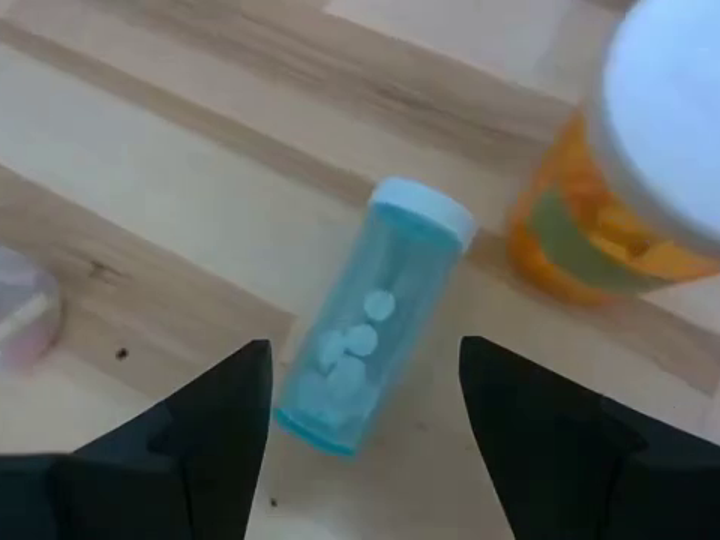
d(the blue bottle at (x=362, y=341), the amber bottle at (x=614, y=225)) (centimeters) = 5.8
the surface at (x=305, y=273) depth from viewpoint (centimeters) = 13.2
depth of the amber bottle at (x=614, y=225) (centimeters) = 8.0
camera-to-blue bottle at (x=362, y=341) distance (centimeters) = 11.6
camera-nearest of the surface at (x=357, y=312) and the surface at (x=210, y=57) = surface at (x=357, y=312)
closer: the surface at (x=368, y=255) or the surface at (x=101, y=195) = surface at (x=368, y=255)
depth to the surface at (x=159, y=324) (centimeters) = 13.1
